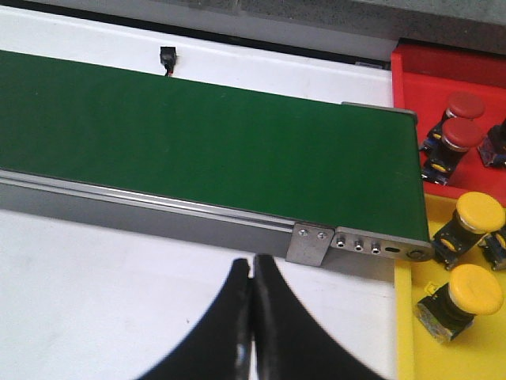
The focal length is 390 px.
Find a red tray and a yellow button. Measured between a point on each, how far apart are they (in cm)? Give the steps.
Red tray: at (428, 73), depth ≈ 54.4 cm
Yellow button: at (475, 289), depth ≈ 28.0 cm
Gap in the image plane ≈ 24.2 cm
Depth gap = 54.4 − 28.0 = 26.4 cm
Straight-line distance = √(gap in the image plane² + depth gap²) = √(24.2² + 26.4²) = 35.8 cm
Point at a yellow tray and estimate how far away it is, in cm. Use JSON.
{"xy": [475, 356], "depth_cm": 32.7}
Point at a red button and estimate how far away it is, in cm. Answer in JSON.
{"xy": [464, 104], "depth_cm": 40.2}
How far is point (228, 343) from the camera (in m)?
0.070
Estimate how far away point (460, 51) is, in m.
0.516
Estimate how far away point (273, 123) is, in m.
0.381
